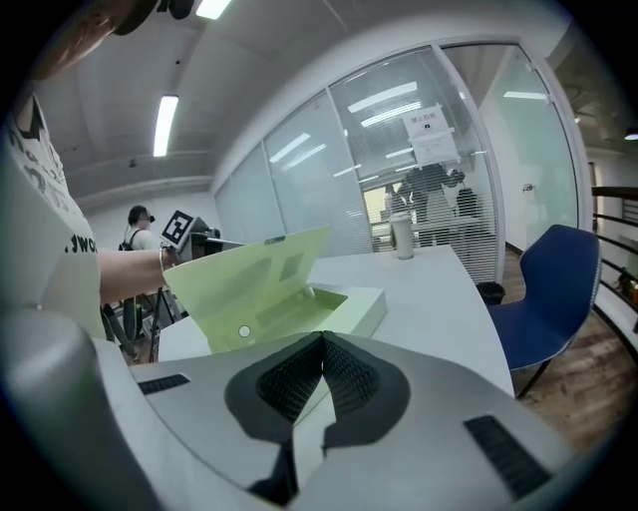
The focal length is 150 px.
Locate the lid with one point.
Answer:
(255, 279)

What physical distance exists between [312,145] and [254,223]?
1473 millimetres

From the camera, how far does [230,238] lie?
2925 mm

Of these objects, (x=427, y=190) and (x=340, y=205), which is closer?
(x=427, y=190)

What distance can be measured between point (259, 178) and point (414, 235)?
2039 millimetres

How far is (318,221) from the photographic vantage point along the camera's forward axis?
158.2cm

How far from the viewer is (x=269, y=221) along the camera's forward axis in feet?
6.651

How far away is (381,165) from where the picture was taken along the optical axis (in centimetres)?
107.1

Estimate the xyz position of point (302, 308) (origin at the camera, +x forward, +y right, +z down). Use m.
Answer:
(0.413, -0.059, 0.146)

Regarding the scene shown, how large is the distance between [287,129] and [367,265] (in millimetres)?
1806

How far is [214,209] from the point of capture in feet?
9.866

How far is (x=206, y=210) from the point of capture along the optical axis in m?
2.886

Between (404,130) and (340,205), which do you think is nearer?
(404,130)

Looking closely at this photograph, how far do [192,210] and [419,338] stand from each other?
4.121 m

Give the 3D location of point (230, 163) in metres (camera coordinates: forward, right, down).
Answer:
(2.175, -1.655, -1.687)

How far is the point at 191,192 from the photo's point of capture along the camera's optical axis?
263.2 centimetres

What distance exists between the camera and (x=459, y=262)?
402mm

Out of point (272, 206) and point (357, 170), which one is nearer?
point (357, 170)
